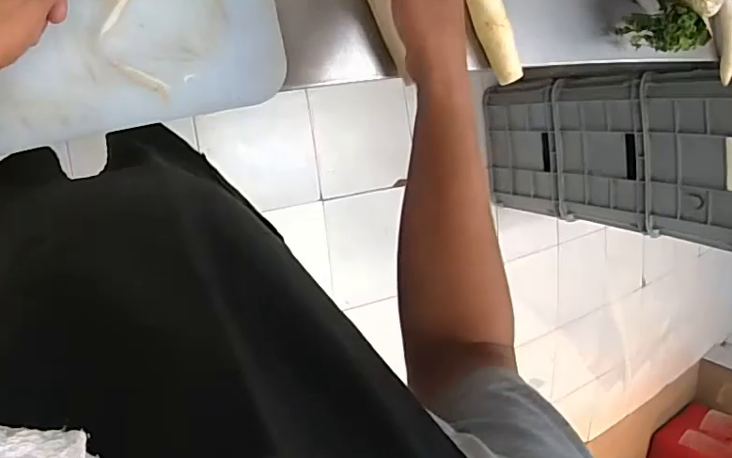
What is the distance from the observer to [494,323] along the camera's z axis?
0.420m

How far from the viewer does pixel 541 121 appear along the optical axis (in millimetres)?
1486

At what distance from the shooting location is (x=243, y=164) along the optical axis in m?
1.381

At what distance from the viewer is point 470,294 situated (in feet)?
1.357

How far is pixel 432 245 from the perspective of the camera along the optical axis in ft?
1.368

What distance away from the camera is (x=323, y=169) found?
1.424 m
